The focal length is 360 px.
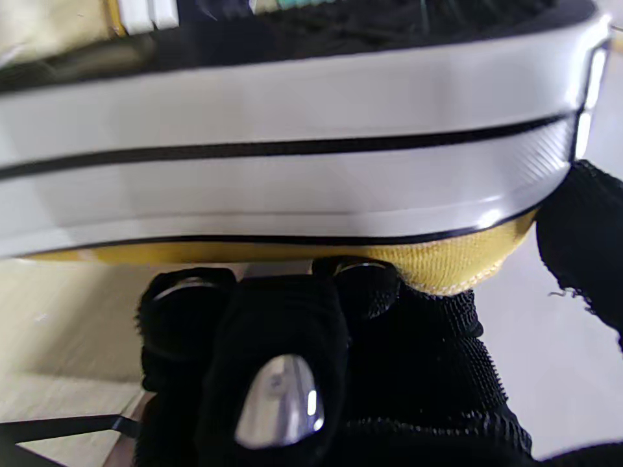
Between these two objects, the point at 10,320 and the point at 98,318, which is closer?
the point at 10,320

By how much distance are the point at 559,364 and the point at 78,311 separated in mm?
575

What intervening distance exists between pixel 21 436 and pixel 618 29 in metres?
1.105

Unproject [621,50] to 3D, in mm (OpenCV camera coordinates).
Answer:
(663, -393, 672)

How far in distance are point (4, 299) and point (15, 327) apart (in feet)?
0.092

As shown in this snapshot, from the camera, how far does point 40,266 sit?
250 mm

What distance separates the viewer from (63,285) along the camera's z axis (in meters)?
0.275

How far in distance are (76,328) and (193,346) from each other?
0.287 metres

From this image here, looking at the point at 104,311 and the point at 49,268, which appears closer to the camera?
the point at 49,268

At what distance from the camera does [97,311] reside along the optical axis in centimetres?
32.2

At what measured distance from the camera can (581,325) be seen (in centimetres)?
48.0

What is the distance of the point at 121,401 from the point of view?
1.365 feet

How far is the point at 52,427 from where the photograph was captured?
32.2cm

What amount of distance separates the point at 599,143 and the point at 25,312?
85.1cm

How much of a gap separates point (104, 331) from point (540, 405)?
1.758 ft

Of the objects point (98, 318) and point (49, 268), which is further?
point (98, 318)

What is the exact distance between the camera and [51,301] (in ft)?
0.891

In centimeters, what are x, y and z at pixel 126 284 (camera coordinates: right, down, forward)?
(-16.7, 4.6, 34.6)

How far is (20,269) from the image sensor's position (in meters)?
0.237

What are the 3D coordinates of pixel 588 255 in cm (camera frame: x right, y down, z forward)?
(5.2, 0.4, 6.1)

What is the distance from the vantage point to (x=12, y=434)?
0.882 feet
